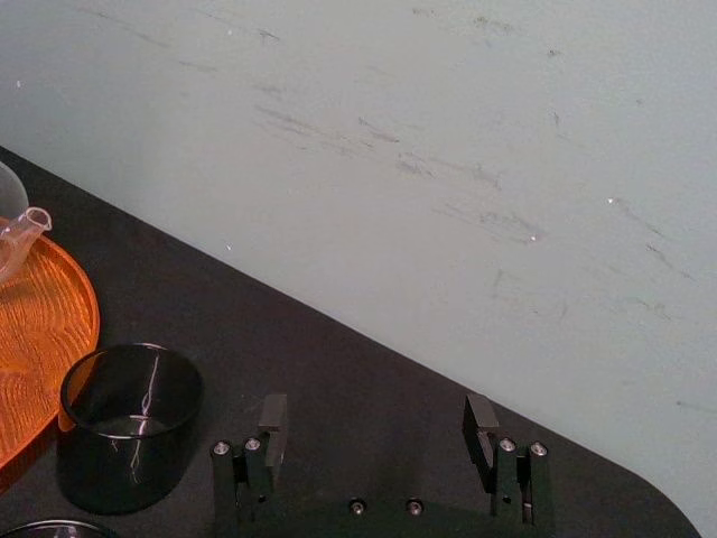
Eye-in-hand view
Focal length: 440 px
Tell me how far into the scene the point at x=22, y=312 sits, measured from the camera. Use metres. 0.314 metres
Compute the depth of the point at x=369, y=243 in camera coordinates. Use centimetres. 42.6 centimetres
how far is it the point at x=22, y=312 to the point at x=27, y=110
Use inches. 12.3 inches
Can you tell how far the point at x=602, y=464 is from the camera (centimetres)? 40.3 centimetres
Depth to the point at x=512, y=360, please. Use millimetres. 420 millimetres
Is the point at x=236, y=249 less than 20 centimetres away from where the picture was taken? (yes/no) no
